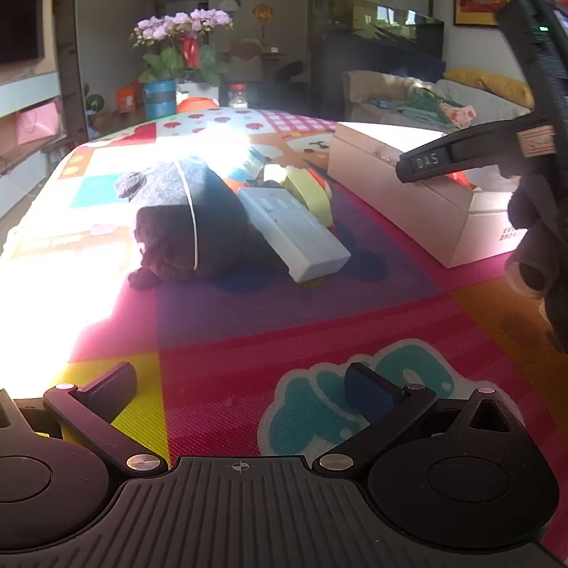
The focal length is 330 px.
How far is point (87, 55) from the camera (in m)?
2.287
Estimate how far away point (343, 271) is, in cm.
22.0
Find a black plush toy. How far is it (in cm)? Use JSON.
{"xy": [200, 241], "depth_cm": 19.3}
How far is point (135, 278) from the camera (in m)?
0.210
